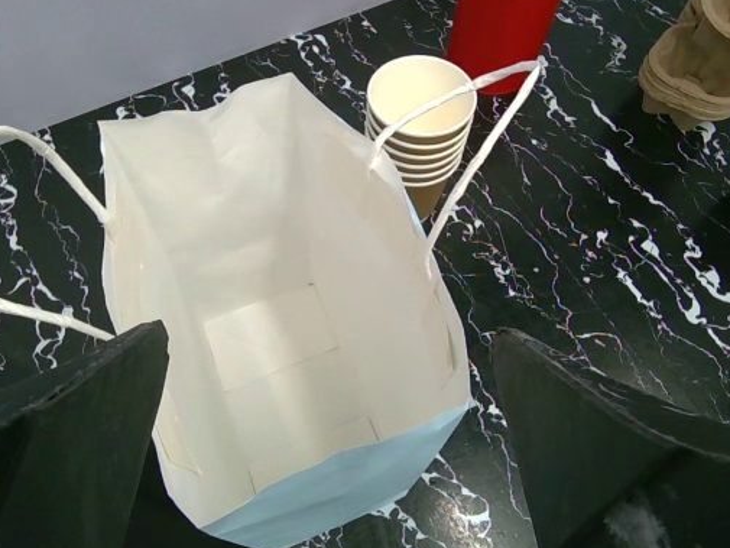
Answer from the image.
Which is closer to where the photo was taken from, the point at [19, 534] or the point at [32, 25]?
point at [19, 534]
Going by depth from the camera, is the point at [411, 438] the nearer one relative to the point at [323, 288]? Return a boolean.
true
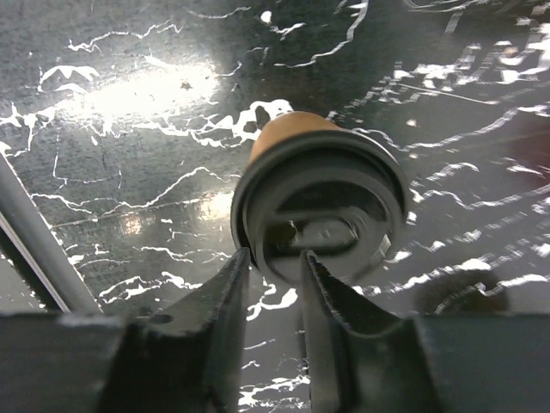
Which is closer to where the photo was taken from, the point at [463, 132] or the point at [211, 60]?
point at [211, 60]
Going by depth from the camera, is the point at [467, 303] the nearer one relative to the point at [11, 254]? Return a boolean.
false
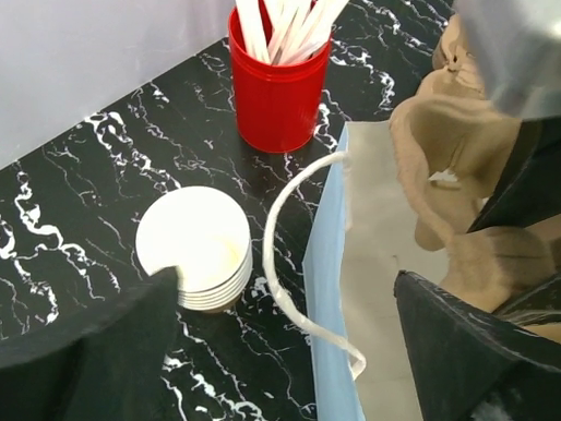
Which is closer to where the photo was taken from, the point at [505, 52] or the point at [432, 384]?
point at [505, 52]
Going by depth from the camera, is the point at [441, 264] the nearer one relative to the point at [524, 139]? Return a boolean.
false
